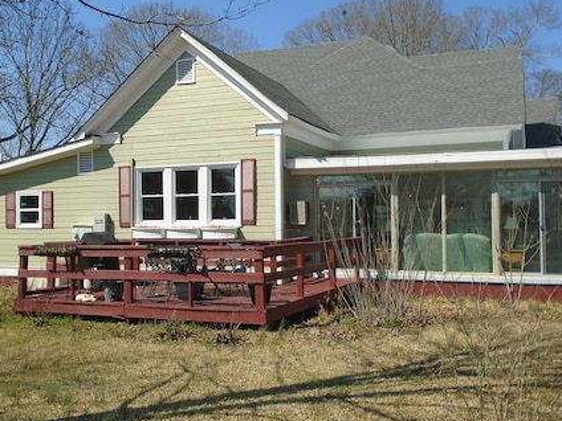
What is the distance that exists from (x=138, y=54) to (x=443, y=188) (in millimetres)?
23889

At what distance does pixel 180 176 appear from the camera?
1377cm

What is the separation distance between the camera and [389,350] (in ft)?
25.5

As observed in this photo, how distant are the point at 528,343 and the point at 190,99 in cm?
1046

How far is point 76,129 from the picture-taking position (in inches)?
1260

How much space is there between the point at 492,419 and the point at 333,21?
34206 millimetres

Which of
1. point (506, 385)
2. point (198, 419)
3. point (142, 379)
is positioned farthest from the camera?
point (142, 379)

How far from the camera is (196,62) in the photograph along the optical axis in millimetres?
13455

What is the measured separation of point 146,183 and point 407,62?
8.80m

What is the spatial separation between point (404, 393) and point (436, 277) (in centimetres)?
621

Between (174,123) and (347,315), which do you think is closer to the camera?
(347,315)

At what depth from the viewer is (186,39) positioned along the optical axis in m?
13.2

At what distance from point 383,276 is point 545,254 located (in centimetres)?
343

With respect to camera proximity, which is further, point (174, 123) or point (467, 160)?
point (174, 123)

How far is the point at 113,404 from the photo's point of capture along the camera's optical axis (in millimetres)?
5639

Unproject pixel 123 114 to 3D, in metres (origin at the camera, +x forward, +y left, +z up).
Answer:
(14.05, 3.69, 2.26)

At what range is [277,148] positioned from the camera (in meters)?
12.7

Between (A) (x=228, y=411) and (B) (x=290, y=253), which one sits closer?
(A) (x=228, y=411)

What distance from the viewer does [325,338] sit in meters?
8.53

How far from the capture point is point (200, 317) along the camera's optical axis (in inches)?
358

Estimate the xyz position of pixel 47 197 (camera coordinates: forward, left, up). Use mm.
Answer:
(14778, 5795, 315)

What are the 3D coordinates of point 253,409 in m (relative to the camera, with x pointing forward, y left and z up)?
(5.47, 0.25, -1.81)

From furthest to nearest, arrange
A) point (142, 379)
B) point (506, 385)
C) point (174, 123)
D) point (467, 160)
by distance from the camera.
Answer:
1. point (174, 123)
2. point (467, 160)
3. point (142, 379)
4. point (506, 385)
